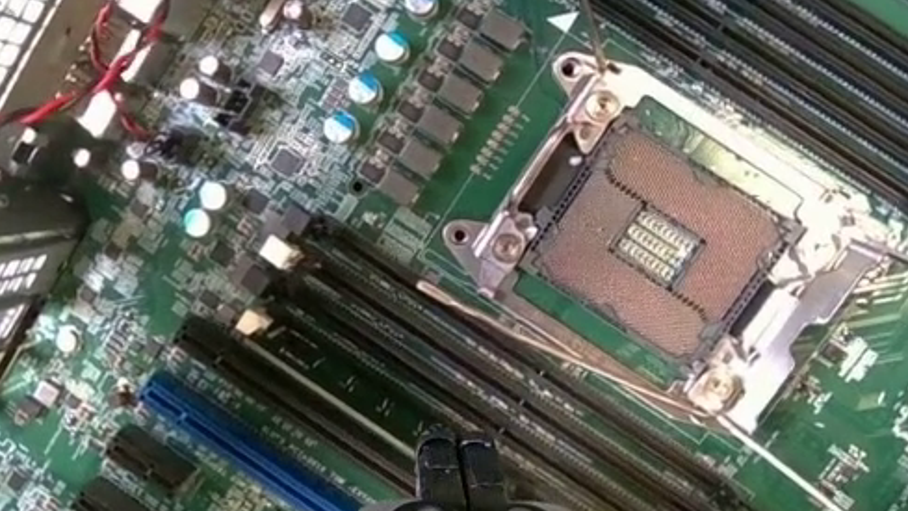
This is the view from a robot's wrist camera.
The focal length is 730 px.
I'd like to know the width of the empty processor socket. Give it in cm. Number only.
6

